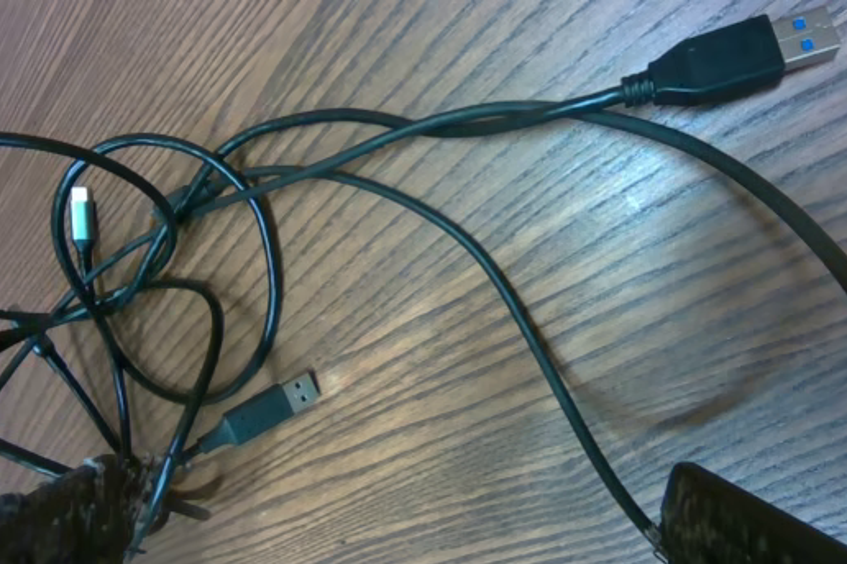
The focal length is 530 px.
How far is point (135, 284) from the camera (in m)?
0.264
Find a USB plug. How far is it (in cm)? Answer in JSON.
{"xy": [734, 59], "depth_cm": 13.3}
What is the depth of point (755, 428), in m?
0.150
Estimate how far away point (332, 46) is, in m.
0.198
